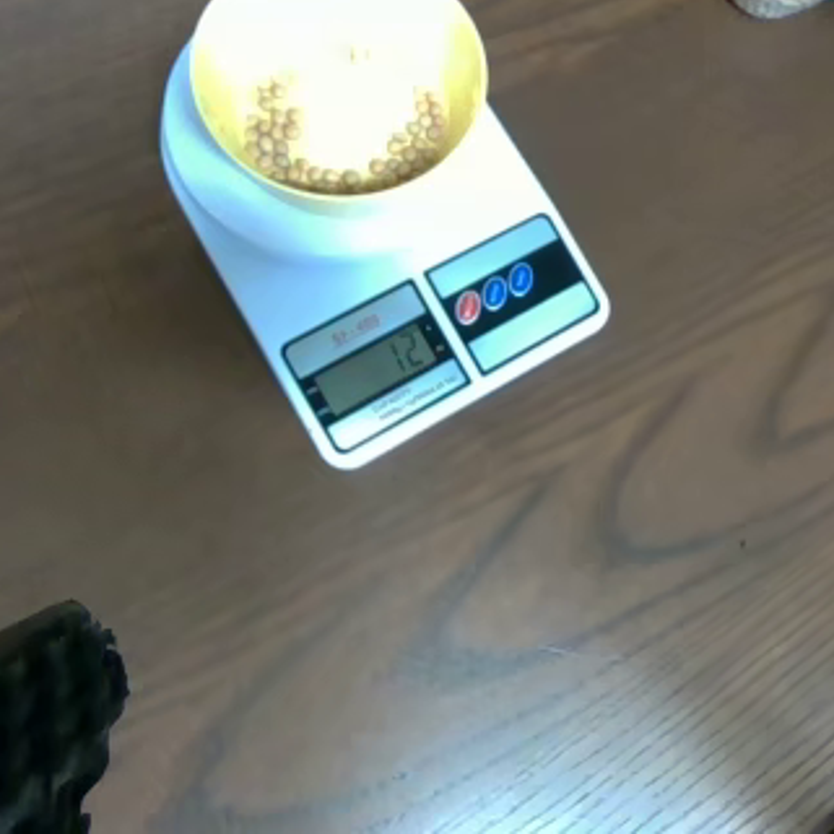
Q1. Need the left-right offset of the scale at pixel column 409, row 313 wrt the fingertips. Reply in plain English.
A1. Roughly 5.2 centimetres to the left for the scale.

Q2. How far ahead, along the approach direction, is the scale from the gripper fingers? Reply in plain English.
A2. 28.3 centimetres forward.

